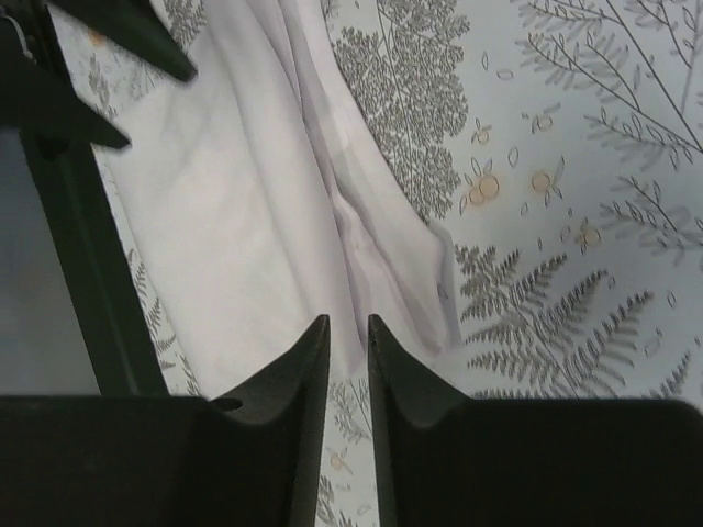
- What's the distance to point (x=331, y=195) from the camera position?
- approximately 26.1 cm
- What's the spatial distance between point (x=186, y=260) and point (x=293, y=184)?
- approximately 12.7 cm
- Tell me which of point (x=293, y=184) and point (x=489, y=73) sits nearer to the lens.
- point (x=489, y=73)
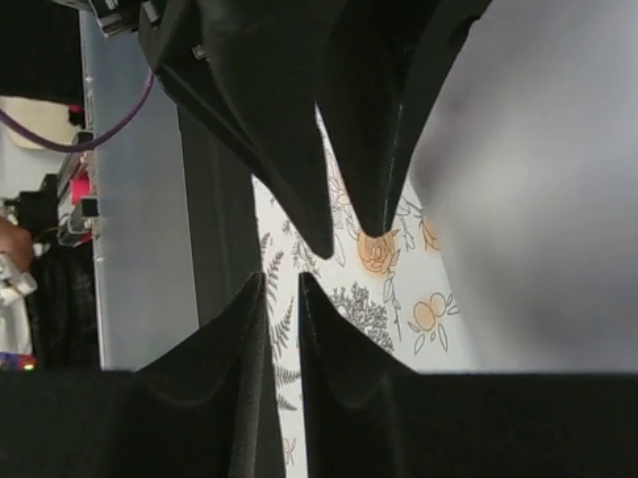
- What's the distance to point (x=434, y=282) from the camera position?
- approximately 22.2 cm
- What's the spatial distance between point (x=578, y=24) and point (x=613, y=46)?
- approximately 1.4 cm
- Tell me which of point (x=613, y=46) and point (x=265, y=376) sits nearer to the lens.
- point (x=613, y=46)
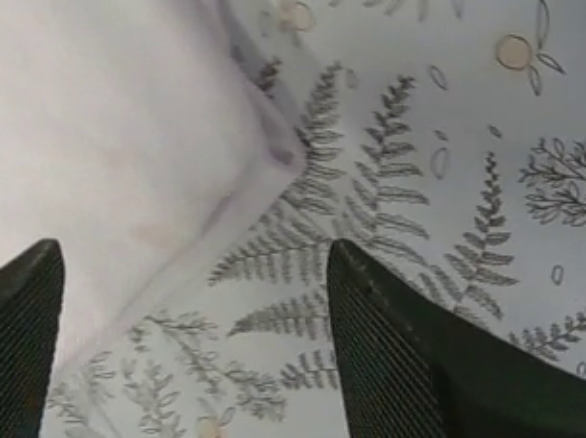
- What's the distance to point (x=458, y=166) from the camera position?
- approximately 20.0 cm
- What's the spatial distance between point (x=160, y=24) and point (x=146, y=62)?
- approximately 1.3 cm
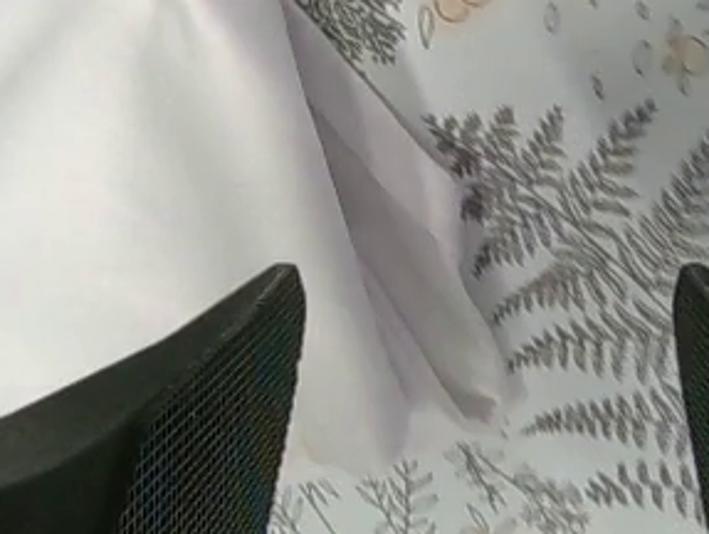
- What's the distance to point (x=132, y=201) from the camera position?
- approximately 24.4 cm
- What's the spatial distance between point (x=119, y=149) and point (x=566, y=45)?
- approximately 10.8 cm
